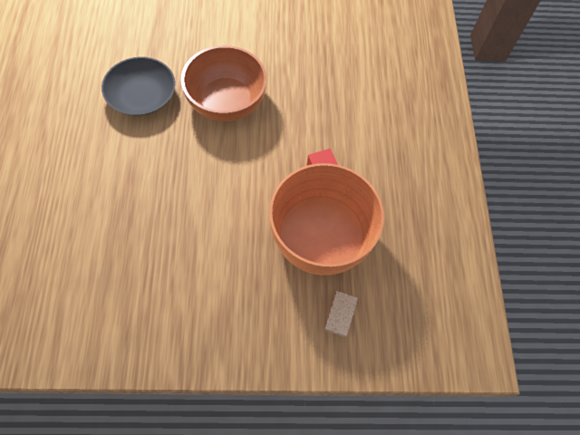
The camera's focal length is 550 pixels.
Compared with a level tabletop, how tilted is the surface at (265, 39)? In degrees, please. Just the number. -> 0
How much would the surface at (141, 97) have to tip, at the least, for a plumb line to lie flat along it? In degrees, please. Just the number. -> 90
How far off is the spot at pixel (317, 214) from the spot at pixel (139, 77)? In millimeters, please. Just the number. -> 383
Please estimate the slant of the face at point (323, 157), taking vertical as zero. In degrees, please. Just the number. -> 90
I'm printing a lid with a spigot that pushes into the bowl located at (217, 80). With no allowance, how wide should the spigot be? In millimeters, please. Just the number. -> 125
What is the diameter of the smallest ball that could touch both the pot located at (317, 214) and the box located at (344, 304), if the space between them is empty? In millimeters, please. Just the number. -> 23
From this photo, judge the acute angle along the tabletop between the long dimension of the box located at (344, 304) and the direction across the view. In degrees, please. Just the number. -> 72
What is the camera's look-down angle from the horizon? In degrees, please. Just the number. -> 64
